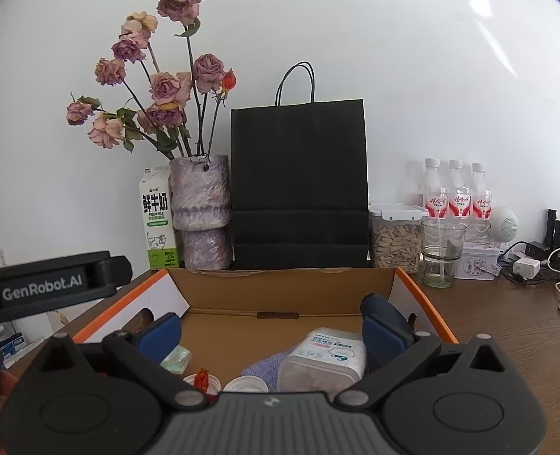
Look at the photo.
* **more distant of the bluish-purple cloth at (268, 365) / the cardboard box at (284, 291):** The cardboard box
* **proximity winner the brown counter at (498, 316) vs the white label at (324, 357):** The white label
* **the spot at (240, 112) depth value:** 515 mm
